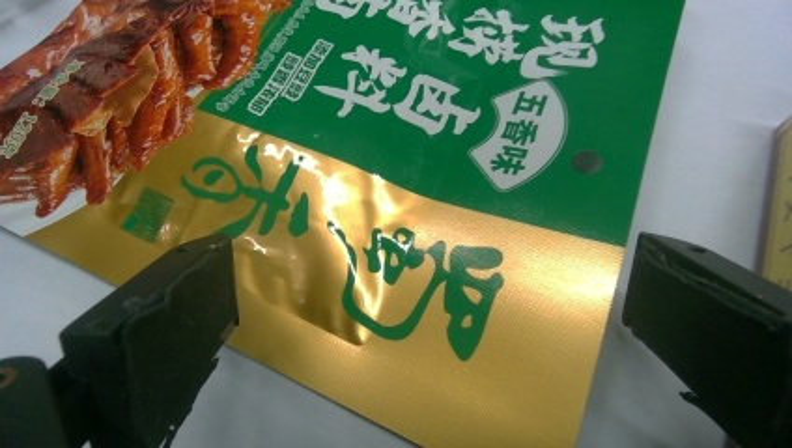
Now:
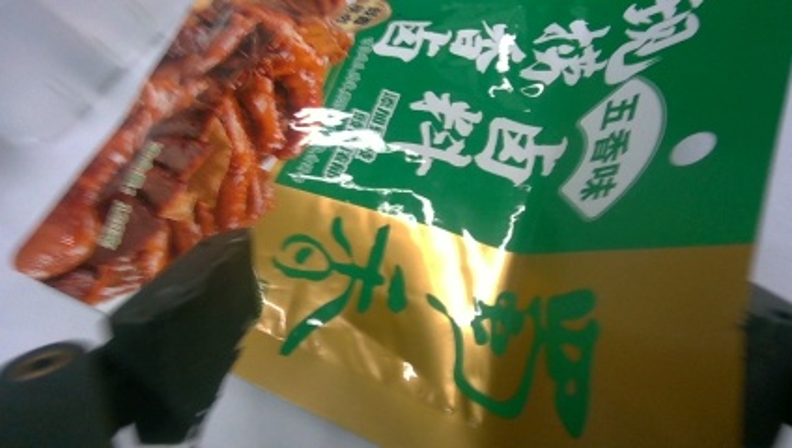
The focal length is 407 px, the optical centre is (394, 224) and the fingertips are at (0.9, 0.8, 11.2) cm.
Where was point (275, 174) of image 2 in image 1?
[199, 101]
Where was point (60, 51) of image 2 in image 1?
out of view
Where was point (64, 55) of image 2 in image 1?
out of view
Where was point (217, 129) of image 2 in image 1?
[147, 55]
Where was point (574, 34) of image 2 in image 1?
[499, 21]
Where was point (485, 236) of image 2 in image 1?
[393, 176]
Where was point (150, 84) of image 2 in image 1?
[83, 8]
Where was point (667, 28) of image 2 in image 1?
[574, 50]
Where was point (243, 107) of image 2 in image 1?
[178, 38]
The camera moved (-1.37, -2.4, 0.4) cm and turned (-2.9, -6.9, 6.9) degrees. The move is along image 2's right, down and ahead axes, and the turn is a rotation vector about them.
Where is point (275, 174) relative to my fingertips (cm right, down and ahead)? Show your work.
In image 1: (199, 101)
Lens distortion: small
Corrected for the turn = (199, 101) rotated by (2.9, 6.9, -6.9) degrees = (240, 106)
Shift in y = 106 - 174 = -68 px
Pixels from centre = 106 - 224 = -118 px
Depth = (focal length * move down - pixels from centre * move ahead) / shift = (407 * (-2.4) - (-118) * 0.4) / (-68) = (-976.8 - (-47.2)) / (-68) = -929.6 / (-68) = 13.7 cm
Right of the camera = (x - centre x) * depth / focal length = (275 - 394) * 13.7 / 407 = -4.0 cm
Down from the camera = (y - centre y) * depth / focal length = (174 - 224) * 13.7 / 407 = -1.7 cm
From the fingertips = (right, down, depth) - fingertips = (-4.0, -1.7, 13.7) - (0.9, 0.8, 11.2) = (-4.9, -2.5, 2.5) cm
Between the fingers? no
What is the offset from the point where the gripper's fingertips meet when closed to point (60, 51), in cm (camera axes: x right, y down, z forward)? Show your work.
In image 1: out of view, so can't triangulate
Depth by eye ≈ 17.2 cm
Right of the camera ≈ -14.3 cm
Down from the camera ≈ -7.4 cm
From the fingertips = (right, down, depth) - fingertips = (-14.3, -7.4, 17.2) - (0.9, 0.8, 11.2) = (-15.2, -8.2, 6.0) cm
Between the fingers? no
